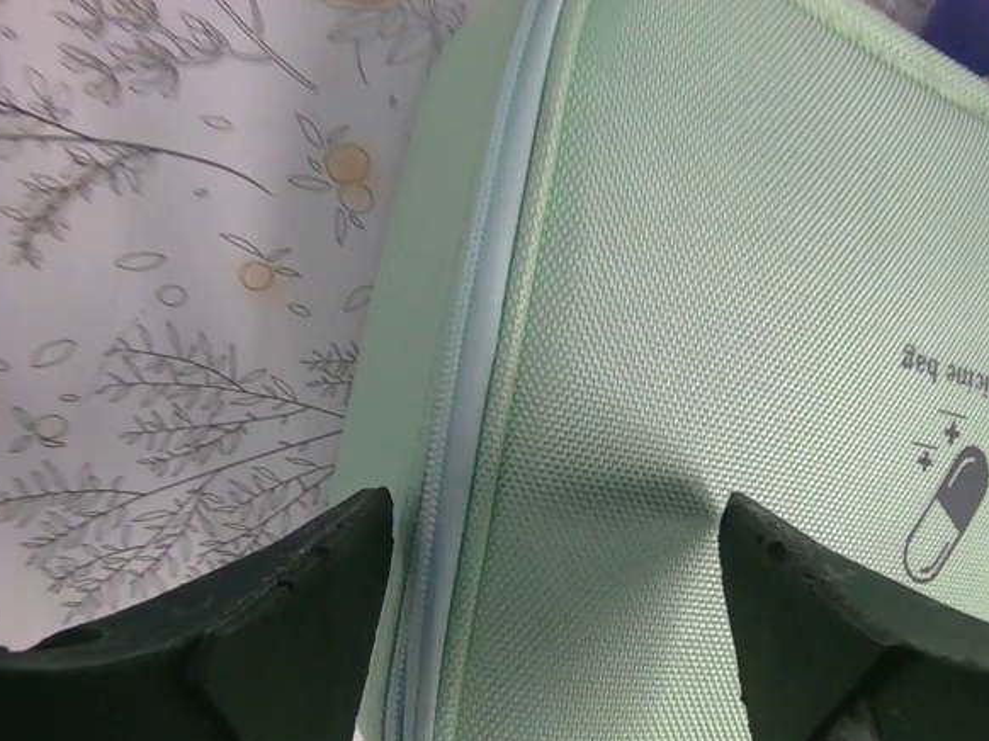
Find the left/right offset of the lid at x=791, y=305 relative to the tips of the gripper. Answer: right 5.3cm
How far is the lid at x=791, y=305 beyond where the jaws currently end, along the gripper axis? Answer: about 4.2cm
